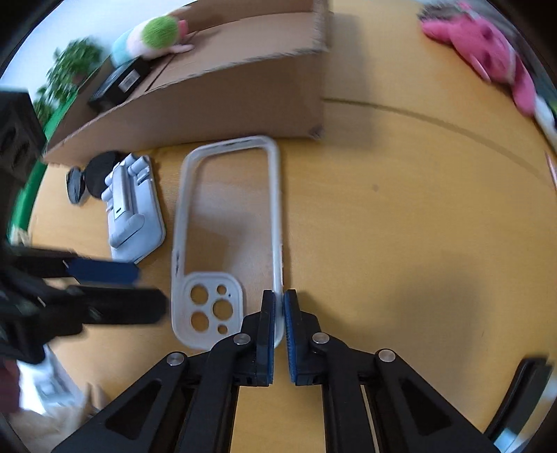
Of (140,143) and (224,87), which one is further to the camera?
(140,143)

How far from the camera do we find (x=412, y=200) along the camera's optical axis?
0.123m

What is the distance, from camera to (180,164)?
0.169 m

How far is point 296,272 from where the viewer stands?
0.423 feet

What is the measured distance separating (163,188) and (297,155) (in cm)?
11.9

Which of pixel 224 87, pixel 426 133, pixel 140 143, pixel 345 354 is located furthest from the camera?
pixel 140 143

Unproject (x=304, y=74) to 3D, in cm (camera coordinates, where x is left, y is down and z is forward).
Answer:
(-1.4, -8.5, 8.7)

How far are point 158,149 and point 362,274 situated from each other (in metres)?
0.216

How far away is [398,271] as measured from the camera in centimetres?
11.7

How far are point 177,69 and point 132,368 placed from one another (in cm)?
38.9

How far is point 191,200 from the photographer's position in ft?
0.521

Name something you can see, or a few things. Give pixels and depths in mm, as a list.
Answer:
- cardboard box (209, 87): 97 mm
- wooden desk (400, 216): 123 mm

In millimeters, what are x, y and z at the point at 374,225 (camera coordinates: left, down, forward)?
(-61, -8, 126)

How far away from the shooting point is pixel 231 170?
0.156 m

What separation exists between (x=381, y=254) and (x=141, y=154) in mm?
244

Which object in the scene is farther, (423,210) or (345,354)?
(423,210)

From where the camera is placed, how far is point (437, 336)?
0.330 ft

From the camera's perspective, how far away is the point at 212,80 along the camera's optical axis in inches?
3.60
